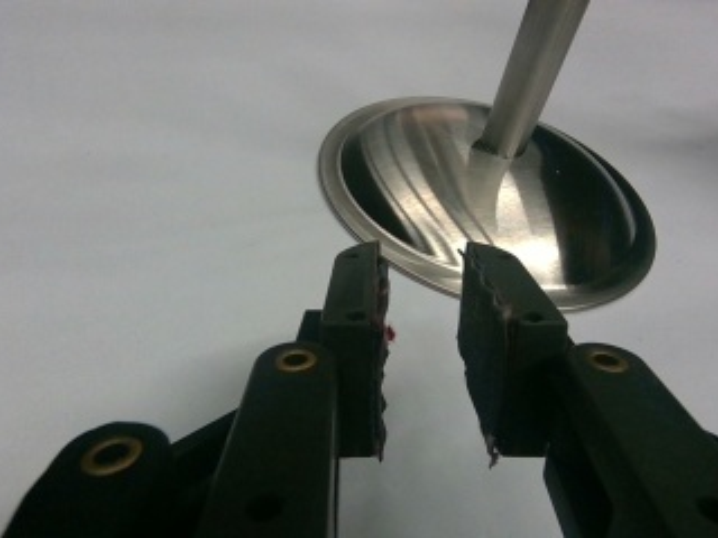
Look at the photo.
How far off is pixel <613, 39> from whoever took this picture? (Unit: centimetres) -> about 39.2 cm
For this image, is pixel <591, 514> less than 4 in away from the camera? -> yep
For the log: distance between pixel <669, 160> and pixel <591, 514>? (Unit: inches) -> about 10.2 in
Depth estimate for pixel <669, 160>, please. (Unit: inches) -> about 10.2 in
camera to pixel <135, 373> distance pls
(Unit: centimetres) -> about 13.1 cm
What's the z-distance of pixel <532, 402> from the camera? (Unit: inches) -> about 3.0 in
